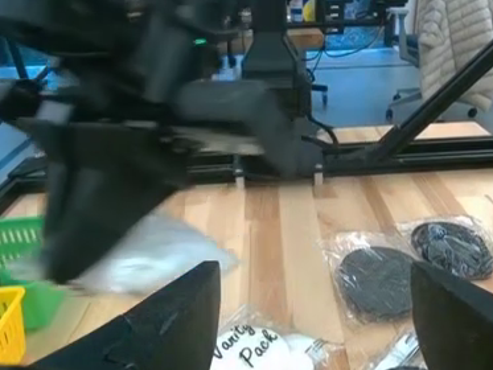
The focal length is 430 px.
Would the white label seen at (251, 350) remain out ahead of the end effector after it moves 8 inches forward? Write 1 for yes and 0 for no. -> 0
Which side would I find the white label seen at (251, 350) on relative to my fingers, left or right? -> left
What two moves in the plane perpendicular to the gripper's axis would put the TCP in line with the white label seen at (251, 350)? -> 1.3 inches left and 6.0 inches down
